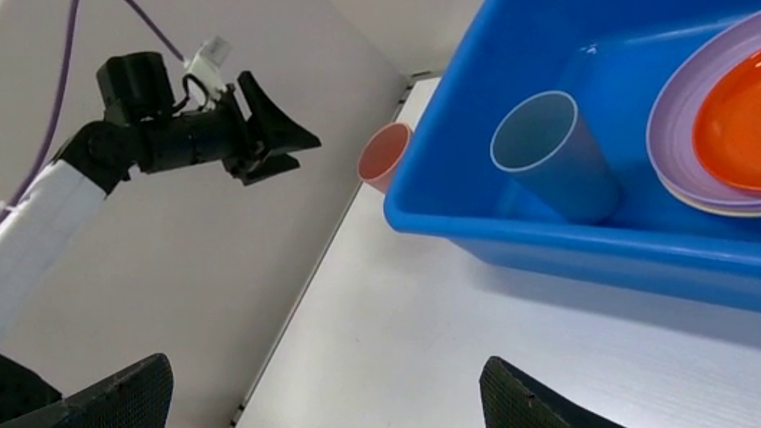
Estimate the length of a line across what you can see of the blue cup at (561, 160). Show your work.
Physical size ≈ 7.2 cm
Opposite edges: (521, 182), (596, 142)
Size in the image = √((596 - 521)² + (182 - 142)²) = 85 px
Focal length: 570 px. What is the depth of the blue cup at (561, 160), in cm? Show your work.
Distance = focal length × physical size / size in the image = 570 × 7.2 / 85 = 48.3 cm
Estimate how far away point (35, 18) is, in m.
0.70
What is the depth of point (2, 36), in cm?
68.8
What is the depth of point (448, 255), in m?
0.72
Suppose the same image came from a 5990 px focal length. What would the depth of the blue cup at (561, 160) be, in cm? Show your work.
Distance = focal length × physical size / size in the image = 5990 × 7.2 / 85 = 507.4 cm
